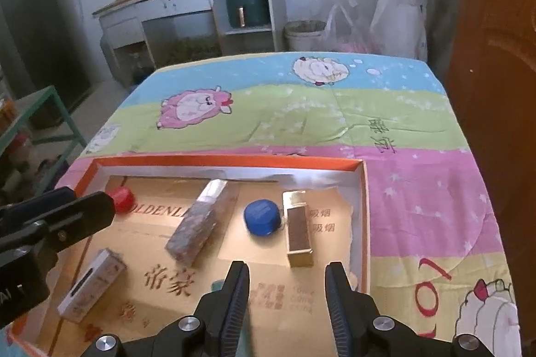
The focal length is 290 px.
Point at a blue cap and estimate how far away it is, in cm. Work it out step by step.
Pixel: (262, 218)
Edge pixels: (256, 200), (268, 236)
Size in pixels = √((268 - 256)² + (236 - 200)²) = 38 px
Physical size ≈ 3.1 cm
Distance = focal length × physical size / size in pixels = 290 × 3.1 / 38 = 23.7 cm
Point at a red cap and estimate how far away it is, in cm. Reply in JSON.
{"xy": [121, 199], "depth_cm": 25.5}
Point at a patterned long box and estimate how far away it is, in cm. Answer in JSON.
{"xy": [200, 224], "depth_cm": 21.6}
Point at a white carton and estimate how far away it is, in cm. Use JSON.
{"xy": [92, 286], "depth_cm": 18.8}
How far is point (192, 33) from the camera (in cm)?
163.3
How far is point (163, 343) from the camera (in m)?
0.066
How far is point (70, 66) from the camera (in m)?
1.813
